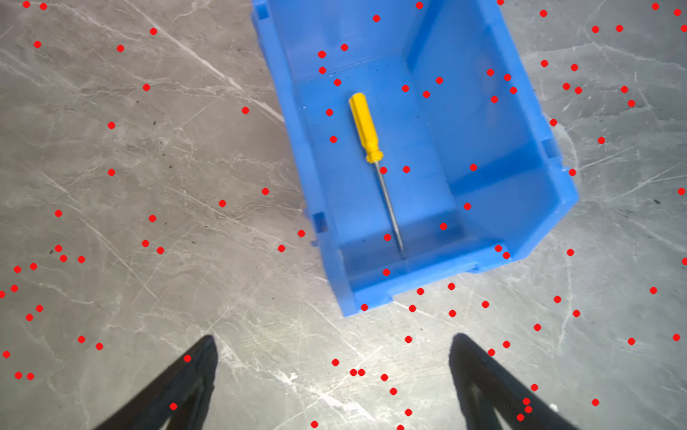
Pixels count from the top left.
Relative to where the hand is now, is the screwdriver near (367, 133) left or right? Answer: right
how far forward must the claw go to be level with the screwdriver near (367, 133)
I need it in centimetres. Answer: 19.5
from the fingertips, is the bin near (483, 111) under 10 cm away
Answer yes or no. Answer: no
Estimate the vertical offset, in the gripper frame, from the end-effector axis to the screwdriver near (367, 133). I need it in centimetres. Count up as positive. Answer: 4.3
